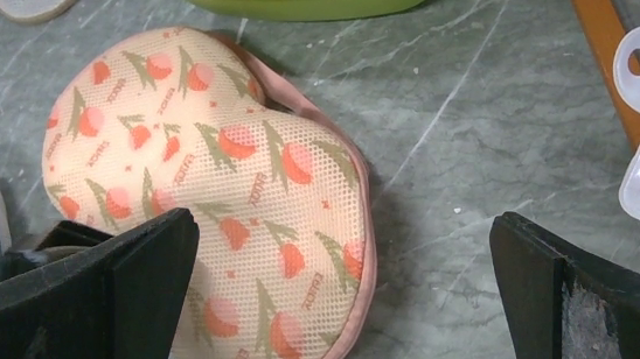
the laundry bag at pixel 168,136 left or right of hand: Left
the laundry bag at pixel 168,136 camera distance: 358 mm
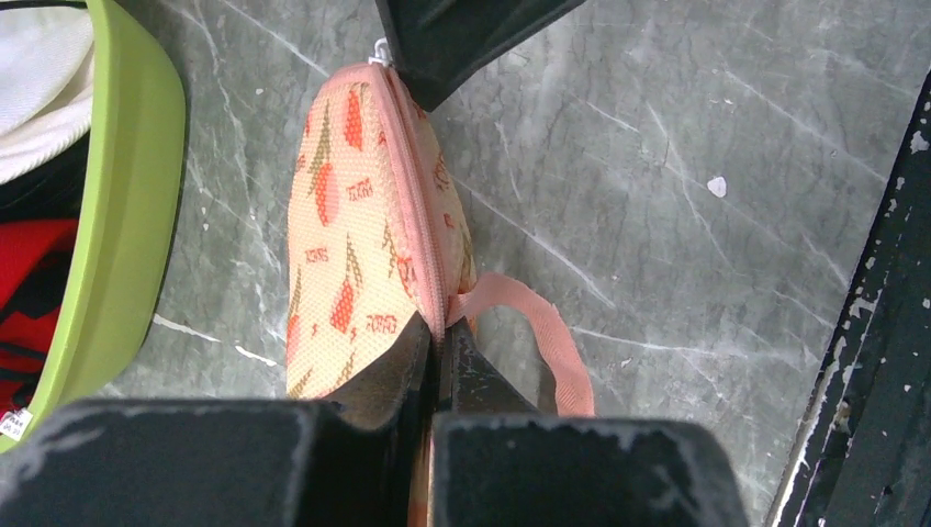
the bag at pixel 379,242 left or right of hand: Left
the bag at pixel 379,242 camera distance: 161 mm
